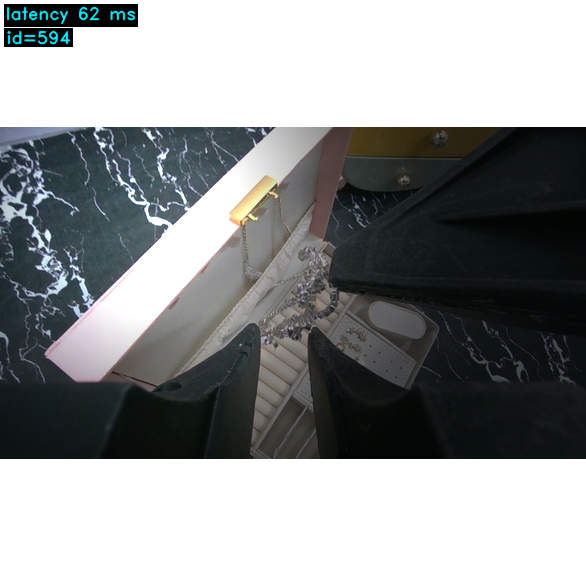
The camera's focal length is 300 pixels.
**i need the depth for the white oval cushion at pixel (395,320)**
333 mm.

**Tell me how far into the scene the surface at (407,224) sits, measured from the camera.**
92 mm.

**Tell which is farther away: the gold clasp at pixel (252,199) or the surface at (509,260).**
The gold clasp at pixel (252,199).

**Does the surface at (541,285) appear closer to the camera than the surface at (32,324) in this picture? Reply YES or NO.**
YES.

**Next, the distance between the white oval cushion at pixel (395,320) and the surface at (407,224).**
260 mm.

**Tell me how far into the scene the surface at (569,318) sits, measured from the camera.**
81 mm.

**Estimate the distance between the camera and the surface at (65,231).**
369 mm.

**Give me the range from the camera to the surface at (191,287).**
183 mm.

